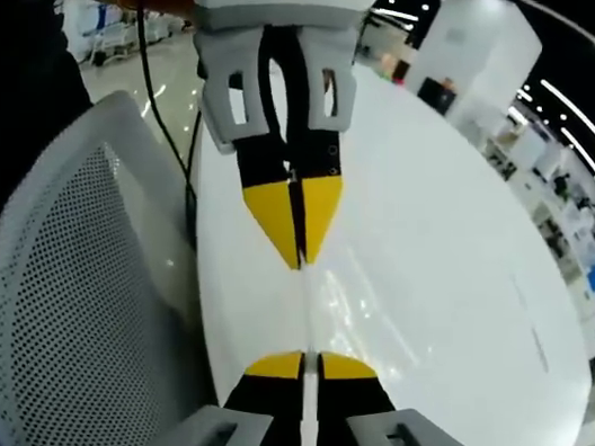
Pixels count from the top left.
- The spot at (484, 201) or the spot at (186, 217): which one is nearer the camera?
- The spot at (186, 217).
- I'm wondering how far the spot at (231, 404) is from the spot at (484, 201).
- 0.74 m.
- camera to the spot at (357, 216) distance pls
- 0.33 m.
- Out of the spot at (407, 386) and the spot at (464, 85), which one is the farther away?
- The spot at (464, 85).
